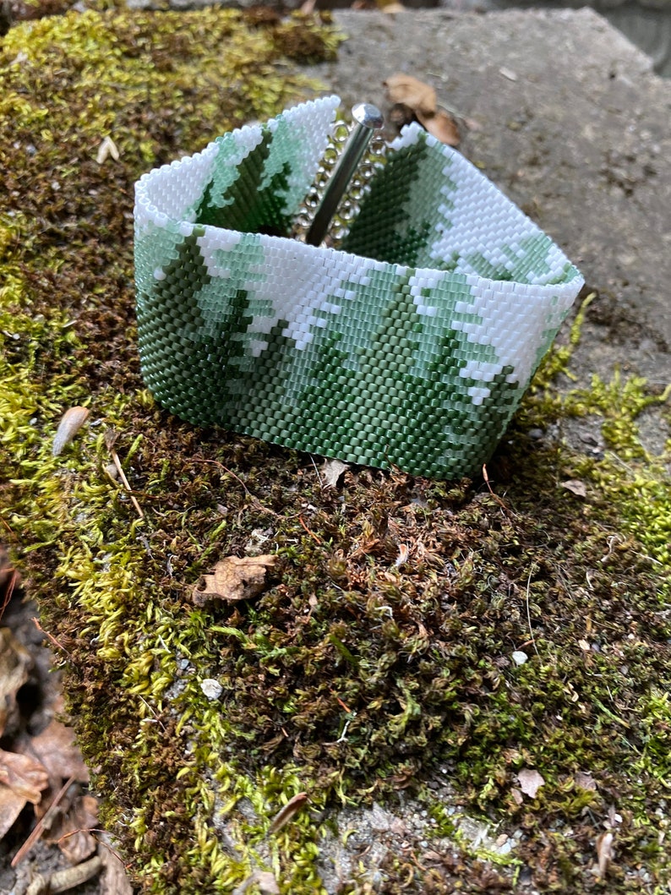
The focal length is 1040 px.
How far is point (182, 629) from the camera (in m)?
0.15
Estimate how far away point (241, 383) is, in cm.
16.6
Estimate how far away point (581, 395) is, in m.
0.19
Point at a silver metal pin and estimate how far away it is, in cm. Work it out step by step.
Location: (345, 167)
Edges: (310, 244), (371, 105)
Span in the image = sqrt((371 - 310)^2 + (244 - 105)^2) = 152 px
Real span ≈ 2.6 cm
Distance = focal length * real span / span in the image = 1040 * 2.6 / 152 = 17.8 cm
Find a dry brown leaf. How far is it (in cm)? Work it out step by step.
Location: (234, 579)
Edges: (192, 597), (275, 559)
Span in the image = sqrt((275 - 192)^2 + (597 - 559)^2) = 91 px
Real span ≈ 1.4 cm
Distance = focal length * real span / span in the image = 1040 * 1.4 / 91 = 16.0 cm
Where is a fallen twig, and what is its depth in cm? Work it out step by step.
Location: (120, 470)
Edges: (106, 431), (140, 518)
Span in the image = sqrt((140 - 106)^2 + (518 - 431)^2) = 93 px
Real span ≈ 1.5 cm
Distance = focal length * real span / span in the image = 1040 * 1.5 / 93 = 16.8 cm
